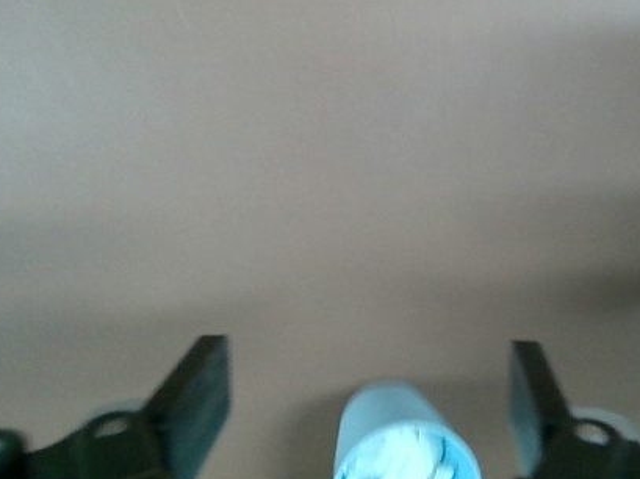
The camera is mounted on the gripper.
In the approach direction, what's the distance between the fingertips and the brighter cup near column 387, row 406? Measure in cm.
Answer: Around 15.0 cm.
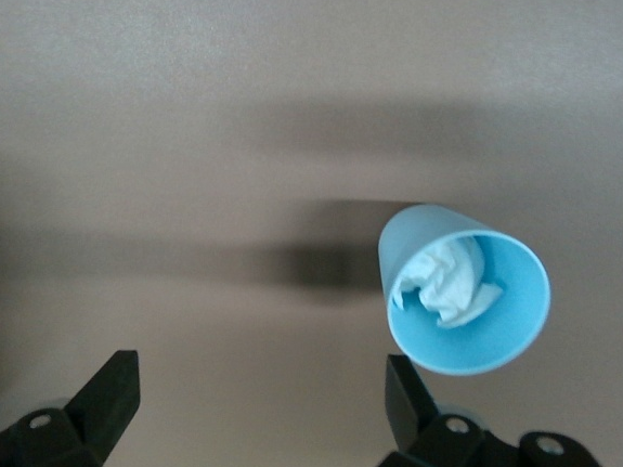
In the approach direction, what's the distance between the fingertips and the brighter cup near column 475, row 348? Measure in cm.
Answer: Around 6.6 cm.
